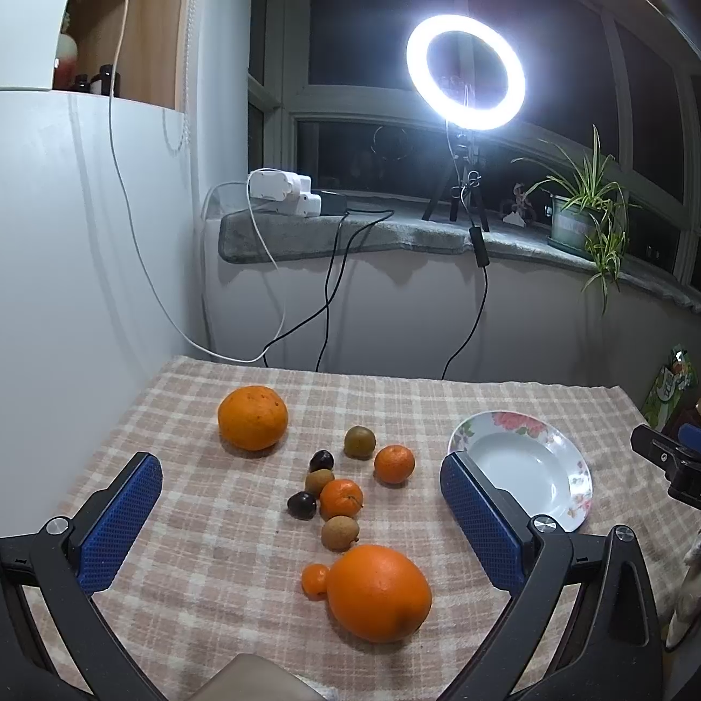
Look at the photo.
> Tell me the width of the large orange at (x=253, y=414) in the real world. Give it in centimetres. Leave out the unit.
7.2
